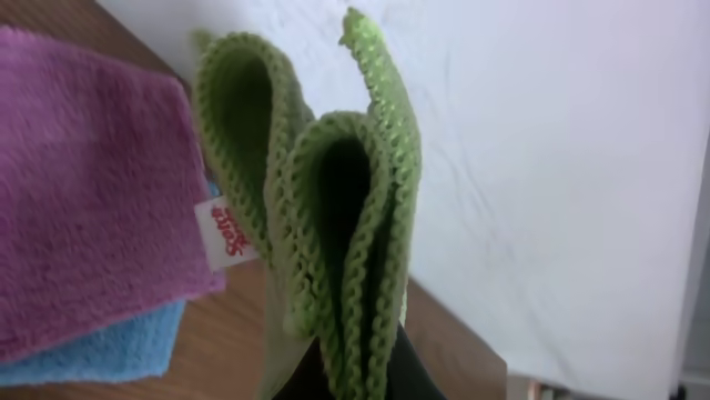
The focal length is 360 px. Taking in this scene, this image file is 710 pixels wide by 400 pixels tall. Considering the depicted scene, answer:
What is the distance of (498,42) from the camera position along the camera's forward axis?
0.27m

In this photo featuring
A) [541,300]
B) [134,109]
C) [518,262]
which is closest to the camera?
[134,109]

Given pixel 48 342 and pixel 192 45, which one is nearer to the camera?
pixel 48 342

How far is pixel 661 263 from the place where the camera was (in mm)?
499

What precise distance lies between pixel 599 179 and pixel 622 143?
54mm

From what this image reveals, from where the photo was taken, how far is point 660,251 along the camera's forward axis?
1.562 feet

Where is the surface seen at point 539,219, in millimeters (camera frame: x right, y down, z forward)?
(228, 24, 451)

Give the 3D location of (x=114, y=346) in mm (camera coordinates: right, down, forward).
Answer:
(-116, 69, 169)

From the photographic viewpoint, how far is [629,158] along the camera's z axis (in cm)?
34.7

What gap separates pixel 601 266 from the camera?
0.53 m

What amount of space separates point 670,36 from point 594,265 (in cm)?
37.4

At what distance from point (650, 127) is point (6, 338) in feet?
1.45

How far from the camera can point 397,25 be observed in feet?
0.89

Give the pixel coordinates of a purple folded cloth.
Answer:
(90, 189)

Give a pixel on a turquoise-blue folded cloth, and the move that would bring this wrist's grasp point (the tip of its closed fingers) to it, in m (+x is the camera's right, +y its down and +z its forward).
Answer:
(112, 350), offset (-0.115, 0.037, 0.073)

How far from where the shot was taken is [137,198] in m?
0.16

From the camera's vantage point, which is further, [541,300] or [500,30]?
[541,300]

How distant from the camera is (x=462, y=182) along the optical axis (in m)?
0.41

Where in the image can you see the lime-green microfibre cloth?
(334, 223)

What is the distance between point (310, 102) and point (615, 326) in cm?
75.5
